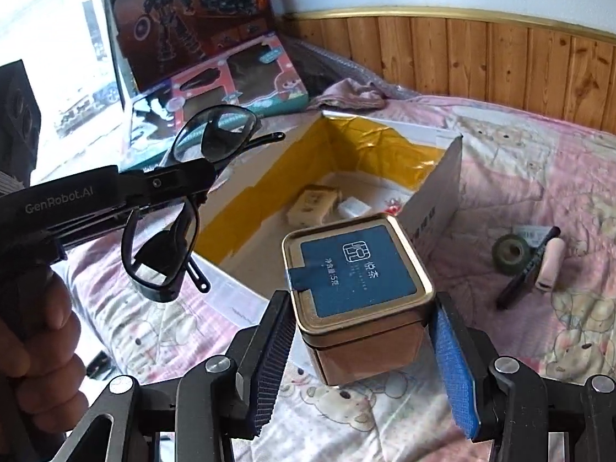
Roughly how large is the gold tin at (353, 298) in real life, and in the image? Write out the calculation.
Physical size ≈ 4.7 cm
Edge pixels: (294, 313), (430, 281)
Apparent size = sqrt((430 - 294)^2 + (313 - 281)^2) = 140 px
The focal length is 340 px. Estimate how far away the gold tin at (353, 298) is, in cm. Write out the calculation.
Distance = focal length * physical size / apparent size = 340 * 4.7 / 140 = 11.4 cm
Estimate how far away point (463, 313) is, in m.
0.345
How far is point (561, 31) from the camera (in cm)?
51.7
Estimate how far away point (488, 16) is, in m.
0.590
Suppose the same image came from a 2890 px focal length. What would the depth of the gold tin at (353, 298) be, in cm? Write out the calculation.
Distance = focal length * physical size / apparent size = 2890 * 4.7 / 140 = 97.0 cm
